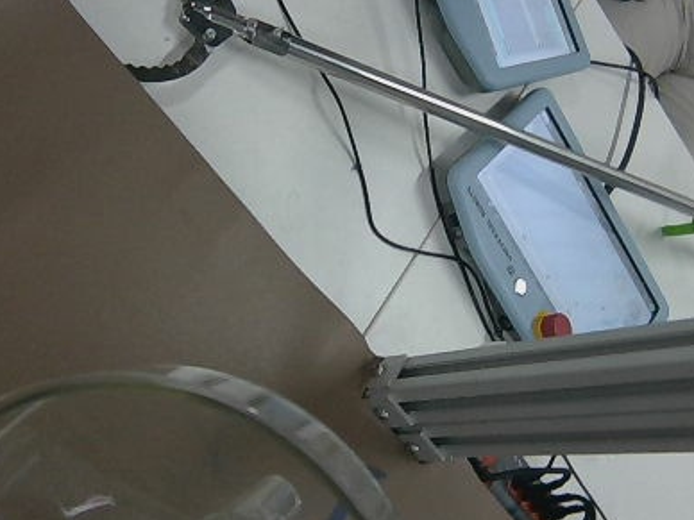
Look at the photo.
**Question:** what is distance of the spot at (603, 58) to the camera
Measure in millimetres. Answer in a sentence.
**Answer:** By my estimate, the spot at (603, 58) is 995 mm from the camera.

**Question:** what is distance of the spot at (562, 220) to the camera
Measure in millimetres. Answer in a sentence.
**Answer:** By my estimate, the spot at (562, 220) is 813 mm from the camera.

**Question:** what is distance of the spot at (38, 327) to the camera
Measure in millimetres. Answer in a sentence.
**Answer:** By my estimate, the spot at (38, 327) is 384 mm from the camera.

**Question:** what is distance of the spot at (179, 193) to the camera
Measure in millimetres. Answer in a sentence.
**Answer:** By my estimate, the spot at (179, 193) is 443 mm from the camera.

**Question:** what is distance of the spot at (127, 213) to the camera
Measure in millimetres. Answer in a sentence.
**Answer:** By my estimate, the spot at (127, 213) is 423 mm from the camera.

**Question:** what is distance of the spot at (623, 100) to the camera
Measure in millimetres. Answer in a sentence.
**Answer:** By my estimate, the spot at (623, 100) is 1006 mm from the camera.

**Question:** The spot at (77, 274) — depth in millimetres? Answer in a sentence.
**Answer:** The spot at (77, 274) sits 400 mm from the camera.

